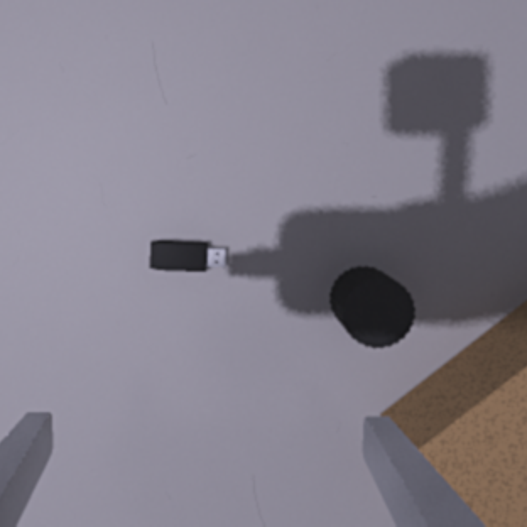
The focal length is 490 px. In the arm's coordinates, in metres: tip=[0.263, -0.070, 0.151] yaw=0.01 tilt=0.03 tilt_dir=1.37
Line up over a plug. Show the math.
Plug: at (184, 255)
Where the gripper would land: (205, 277)
Offset right in the picture: about -0.013 m
Offset up in the picture: about 0.016 m
Picture right, in the arm's axes = (cos(yaw), sin(yaw)) = (cos(0.01), sin(0.01)) = (1.000, 0.010)
Picture up, in the arm's axes = (-sin(yaw), cos(yaw)) = (-0.010, 1.000)
Move = offset right * picture right + offset up * picture up = -0.013 * (1.000, 0.010) + 0.016 * (-0.010, 1.000) = (-0.013, 0.016) m
Target = tip + move = (0.263, -0.070) + (-0.013, 0.016) = (0.250, -0.054) m
Distance to move = sqrt((-0.013)^2 + 0.016^2) = 0.021 m
Lined up to begin with (within 0.02 m)? 0.021 >= 0.02, so no
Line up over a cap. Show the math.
Cap: at (372, 306)
Where the gripper would land: (205, 277)
Offset right in the picture: about 0.099 m
Offset up in the picture: about -0.009 m
Picture right, in the arm's axes = (cos(yaw), sin(yaw)) = (cos(0.01), sin(0.01)) = (1.000, 0.010)
Picture up, in the arm's axes = (-sin(yaw), cos(yaw)) = (-0.010, 1.000)
Move = offset right * picture right + offset up * picture up = 0.099 * (1.000, 0.010) + (-0.009) * (-0.010, 1.000) = (0.099, -0.008) m
Target = tip + move = (0.263, -0.070) + (0.099, -0.008) = (0.362, -0.078) m
Distance to move = sqrt(0.099^2 + (-0.008)^2) = 0.099 m
Lined up to begin with (within 0.02 m)? 0.099 >= 0.02, so no
